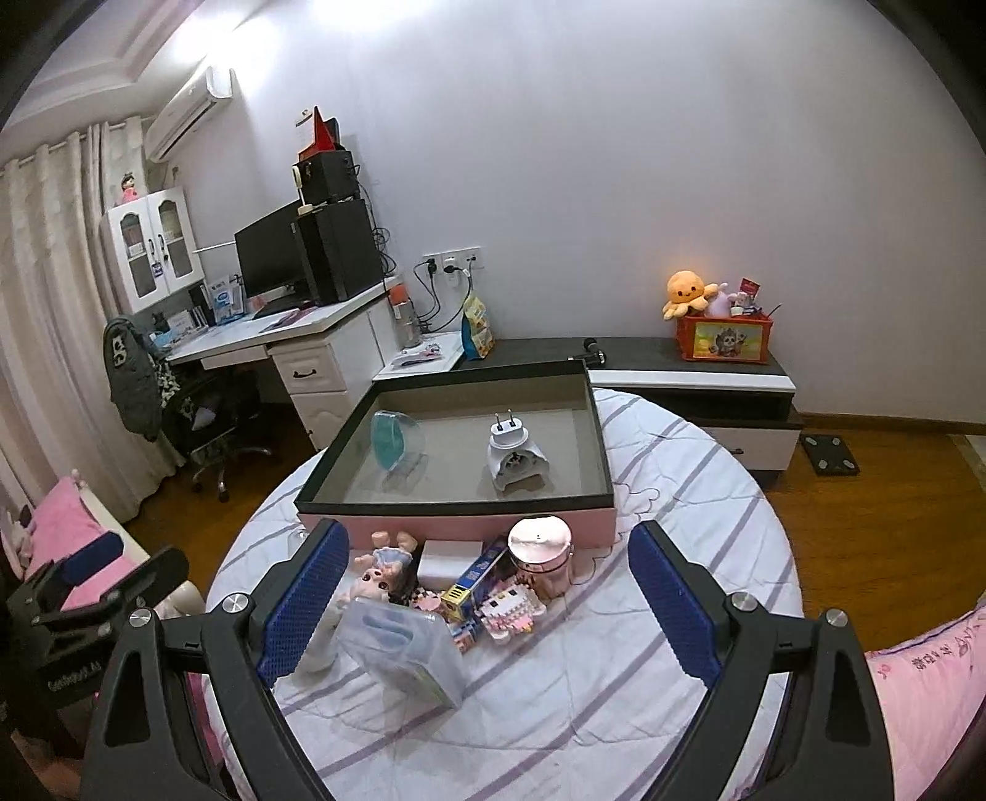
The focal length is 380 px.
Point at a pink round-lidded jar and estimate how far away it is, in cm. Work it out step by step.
Pixel: (539, 543)
Edge pixels: (514, 562), (572, 554)
Size in pixels = √((572 - 514)² + (562 - 554)²) = 59 px
True size ≈ 3.9 cm
Distance = focal length × true size / size in pixels = 380 × 3.9 / 59 = 25.1 cm
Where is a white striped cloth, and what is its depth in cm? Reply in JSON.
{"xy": [580, 707], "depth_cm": 18.3}
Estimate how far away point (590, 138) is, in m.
0.998
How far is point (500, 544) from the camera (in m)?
0.277
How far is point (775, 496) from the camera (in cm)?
105.2
